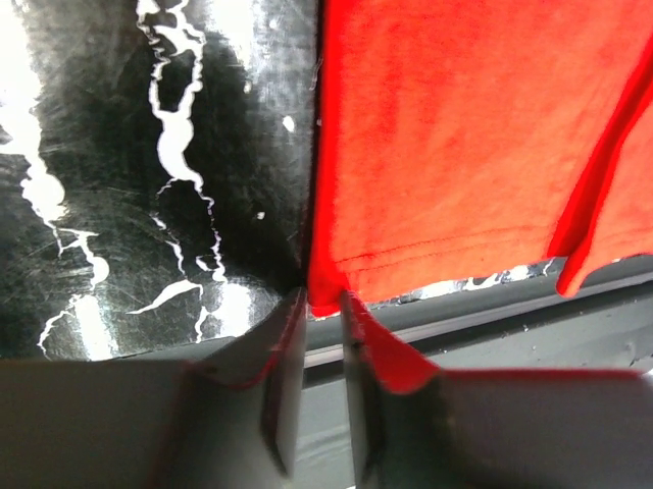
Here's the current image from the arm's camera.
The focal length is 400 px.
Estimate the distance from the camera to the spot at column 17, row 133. I'd say 89 mm.
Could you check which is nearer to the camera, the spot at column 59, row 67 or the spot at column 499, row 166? Pretty sure it's the spot at column 59, row 67.
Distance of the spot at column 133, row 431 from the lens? The depth is 31 mm.
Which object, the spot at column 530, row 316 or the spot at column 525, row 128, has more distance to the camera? My answer is the spot at column 530, row 316.
